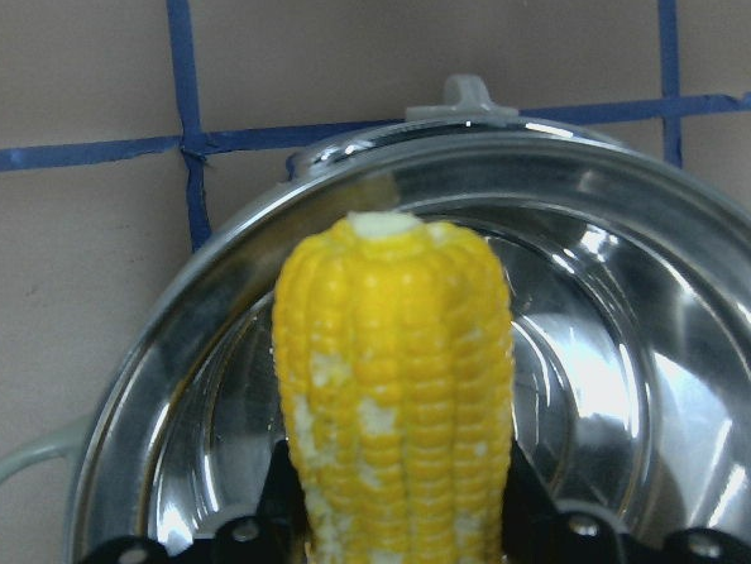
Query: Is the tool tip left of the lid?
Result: yep
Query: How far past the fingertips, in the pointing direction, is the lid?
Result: 10.0 centimeters
